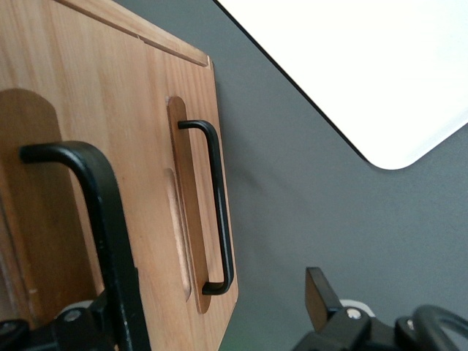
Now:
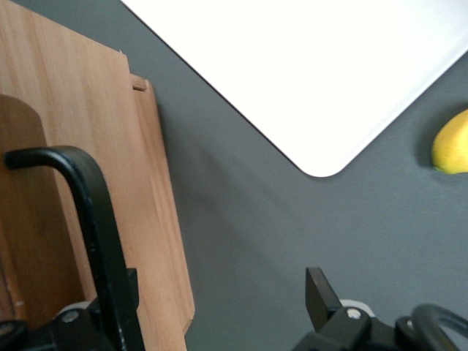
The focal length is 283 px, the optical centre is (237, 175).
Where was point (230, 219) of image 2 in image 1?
[284, 207]
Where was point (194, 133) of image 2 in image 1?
[254, 115]
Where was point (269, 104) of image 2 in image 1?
[339, 88]
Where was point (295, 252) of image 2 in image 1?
[350, 245]
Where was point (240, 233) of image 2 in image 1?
[293, 221]
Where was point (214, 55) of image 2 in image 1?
[284, 32]
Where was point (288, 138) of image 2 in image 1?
[356, 126]
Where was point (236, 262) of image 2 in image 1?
[285, 250]
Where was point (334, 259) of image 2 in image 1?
[391, 255]
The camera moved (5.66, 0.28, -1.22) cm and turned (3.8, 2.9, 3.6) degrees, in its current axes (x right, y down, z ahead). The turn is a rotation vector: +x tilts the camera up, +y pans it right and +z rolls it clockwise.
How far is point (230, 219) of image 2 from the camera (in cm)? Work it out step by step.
In image 1: (284, 207)
Lens distortion: small
With the camera's turn undone = (284, 207) rotated by (-3.8, -2.9, -3.6) degrees = (272, 223)
Shift in x = 272 - 230 = 42 px
Pixels from centre = 272 - 237 = 35 px
Depth = (focal length · move right - pixels from centre · move ahead) / shift = (283 · 5.66 - 35 · (-1.22)) / 42 = (1601.78 - (-42.7)) / 42 = 1644.48 / 42 = 39.2 cm
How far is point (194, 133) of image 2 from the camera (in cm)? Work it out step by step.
In image 1: (254, 115)
Lens distortion: small
With the camera's turn undone = (254, 115) rotated by (-3.8, -2.9, -3.6) degrees = (236, 134)
Shift in x = 236 - 194 = 42 px
Pixels from centre = 236 - 237 = -1 px
Depth = (focal length · move right - pixels from centre · move ahead) / shift = (283 · 5.66 - (-1) · (-1.22)) / 42 = (1601.78 - 1.22) / 42 = 1600.56 / 42 = 38.1 cm
